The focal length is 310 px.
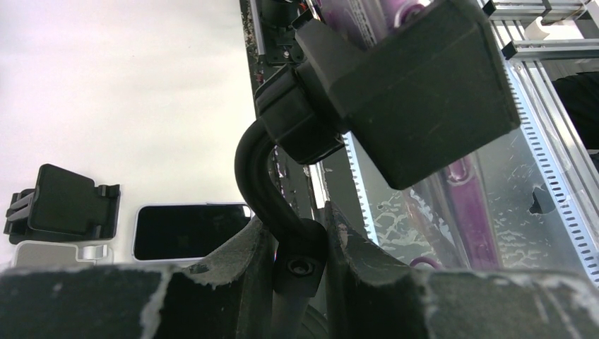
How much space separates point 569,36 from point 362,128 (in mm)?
866

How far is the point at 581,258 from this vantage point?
0.49 meters

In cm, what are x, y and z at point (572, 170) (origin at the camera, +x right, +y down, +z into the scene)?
(48.7, 0.0, 54.7)

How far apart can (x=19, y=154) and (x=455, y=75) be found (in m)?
0.53

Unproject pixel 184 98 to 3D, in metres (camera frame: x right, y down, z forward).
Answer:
(-0.186, -0.112, 0.473)

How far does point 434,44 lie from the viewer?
0.218ft

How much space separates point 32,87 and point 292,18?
41.0cm

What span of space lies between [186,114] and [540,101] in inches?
26.01

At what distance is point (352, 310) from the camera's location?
0.202 feet

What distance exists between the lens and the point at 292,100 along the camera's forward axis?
8.3cm

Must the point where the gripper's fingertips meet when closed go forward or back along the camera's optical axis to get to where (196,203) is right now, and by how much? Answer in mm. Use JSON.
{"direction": "forward", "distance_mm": 270}

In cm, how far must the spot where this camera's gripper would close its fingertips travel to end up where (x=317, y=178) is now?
31.4

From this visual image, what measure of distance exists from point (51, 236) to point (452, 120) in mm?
425

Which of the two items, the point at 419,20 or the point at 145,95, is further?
the point at 145,95

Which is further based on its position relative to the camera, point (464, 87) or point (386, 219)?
point (386, 219)

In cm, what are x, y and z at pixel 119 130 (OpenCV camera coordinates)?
(-26.6, -5.8, 43.8)

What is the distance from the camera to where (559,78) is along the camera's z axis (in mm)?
634

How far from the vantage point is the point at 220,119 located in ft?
1.55

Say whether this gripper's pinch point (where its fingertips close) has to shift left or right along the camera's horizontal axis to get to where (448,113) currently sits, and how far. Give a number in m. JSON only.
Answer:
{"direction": "right", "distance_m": 0.036}

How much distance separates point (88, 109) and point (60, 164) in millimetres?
88

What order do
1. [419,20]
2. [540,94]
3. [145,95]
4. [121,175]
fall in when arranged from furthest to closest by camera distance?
[540,94] > [145,95] > [121,175] > [419,20]

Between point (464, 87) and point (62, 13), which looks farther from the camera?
point (62, 13)

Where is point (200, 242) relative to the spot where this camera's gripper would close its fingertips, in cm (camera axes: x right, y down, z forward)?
(-13.2, 7.5, 24.6)

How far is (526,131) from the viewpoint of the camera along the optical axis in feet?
1.84

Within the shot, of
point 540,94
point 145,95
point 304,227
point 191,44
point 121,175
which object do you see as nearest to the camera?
point 304,227

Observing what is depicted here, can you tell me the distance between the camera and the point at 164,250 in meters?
0.39

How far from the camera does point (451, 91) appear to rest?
70mm
